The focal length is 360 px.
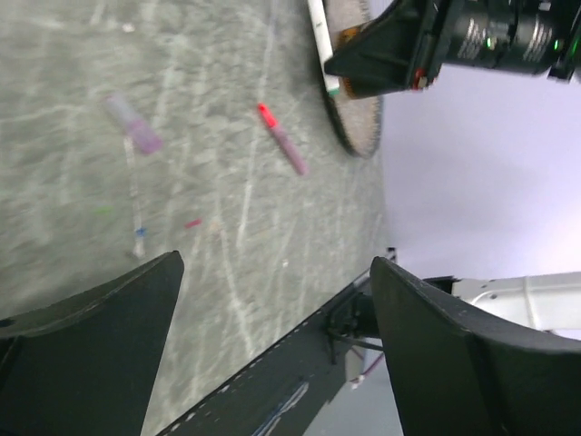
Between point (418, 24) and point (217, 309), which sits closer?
point (217, 309)

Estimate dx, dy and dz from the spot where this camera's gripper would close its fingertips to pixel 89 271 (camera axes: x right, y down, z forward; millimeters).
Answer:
(-101, 10, 40)

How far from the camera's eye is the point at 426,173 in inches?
29.04

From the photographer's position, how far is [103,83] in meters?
0.200

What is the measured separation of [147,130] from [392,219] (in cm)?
64.5

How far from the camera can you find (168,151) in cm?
23.9

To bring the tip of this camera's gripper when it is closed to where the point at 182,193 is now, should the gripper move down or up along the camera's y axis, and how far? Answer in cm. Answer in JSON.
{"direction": "up", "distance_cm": 3.7}

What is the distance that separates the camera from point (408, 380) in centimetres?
10.3

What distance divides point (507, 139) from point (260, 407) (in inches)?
25.27

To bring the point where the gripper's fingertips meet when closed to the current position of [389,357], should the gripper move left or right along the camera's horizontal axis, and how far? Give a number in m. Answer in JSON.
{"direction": "right", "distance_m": 0.040}

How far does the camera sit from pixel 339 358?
0.482 m

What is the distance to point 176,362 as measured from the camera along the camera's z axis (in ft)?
0.788

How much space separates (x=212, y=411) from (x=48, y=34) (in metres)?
0.261

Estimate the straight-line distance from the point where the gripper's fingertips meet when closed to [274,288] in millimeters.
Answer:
209

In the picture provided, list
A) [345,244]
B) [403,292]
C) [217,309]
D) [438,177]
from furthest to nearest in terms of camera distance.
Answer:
[438,177]
[345,244]
[217,309]
[403,292]

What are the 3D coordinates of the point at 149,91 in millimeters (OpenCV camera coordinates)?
(-90, -83, 227)

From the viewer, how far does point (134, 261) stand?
21.4 cm

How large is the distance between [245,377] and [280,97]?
274 mm

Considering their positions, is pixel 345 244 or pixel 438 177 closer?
pixel 345 244

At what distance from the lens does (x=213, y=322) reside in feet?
0.899

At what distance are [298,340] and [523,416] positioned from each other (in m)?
0.345

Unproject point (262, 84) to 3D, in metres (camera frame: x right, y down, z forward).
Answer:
(-0.026, -0.131, 0.344)

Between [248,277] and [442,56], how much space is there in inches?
10.23

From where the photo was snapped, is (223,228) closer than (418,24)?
Yes

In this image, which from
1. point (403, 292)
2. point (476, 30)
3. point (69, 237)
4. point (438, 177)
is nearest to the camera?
point (403, 292)

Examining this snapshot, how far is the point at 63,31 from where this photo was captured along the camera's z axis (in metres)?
0.181

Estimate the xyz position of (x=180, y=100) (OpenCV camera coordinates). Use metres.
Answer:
(-0.077, -0.085, 0.250)
